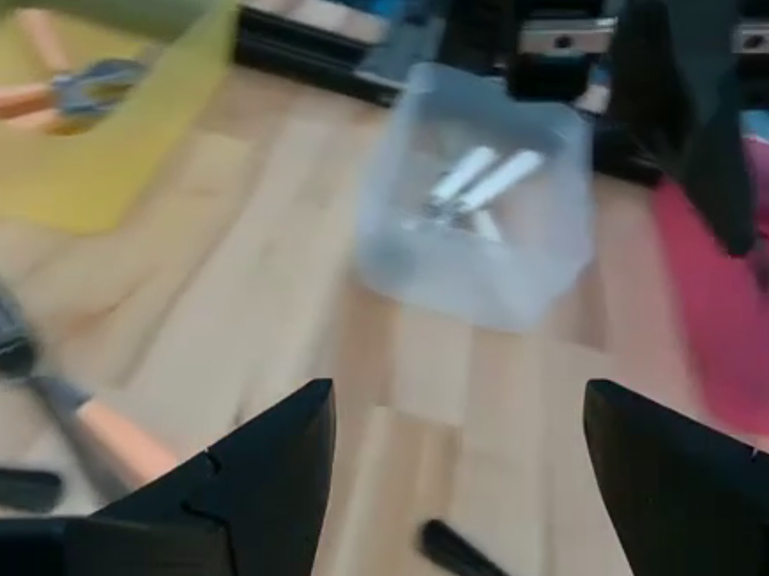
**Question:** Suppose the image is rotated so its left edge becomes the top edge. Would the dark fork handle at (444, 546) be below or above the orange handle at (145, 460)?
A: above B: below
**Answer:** B: below

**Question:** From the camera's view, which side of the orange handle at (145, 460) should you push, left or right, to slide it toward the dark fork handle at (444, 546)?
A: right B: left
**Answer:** B: left

